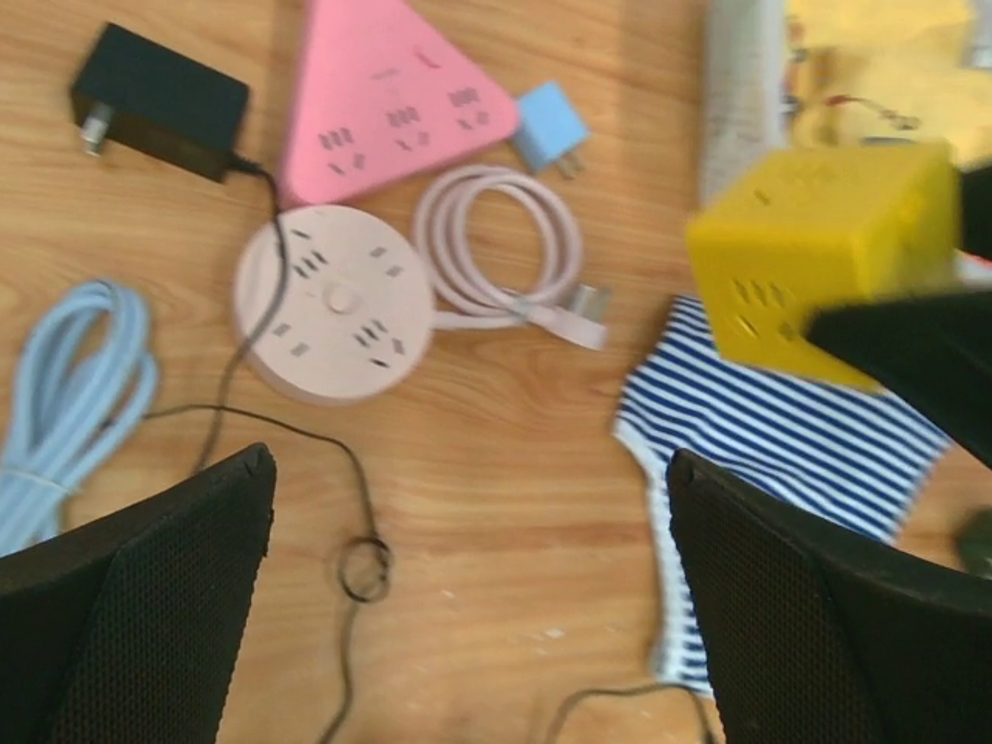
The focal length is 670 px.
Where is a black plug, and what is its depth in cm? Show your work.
Position in the image: (155, 101)
Edge pixels: (141, 151), (184, 56)
Size in the image = sqrt((184 - 141)^2 + (151 - 56)^2) = 104 px
Real size ≈ 5.1 cm
Distance from the camera = focal length * real size / size in the image = 670 * 5.1 / 104 = 32.9 cm
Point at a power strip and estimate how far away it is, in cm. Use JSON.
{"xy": [402, 107], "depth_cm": 36.5}
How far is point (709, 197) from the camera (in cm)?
46.7
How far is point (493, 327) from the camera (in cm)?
39.0
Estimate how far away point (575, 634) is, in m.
0.387
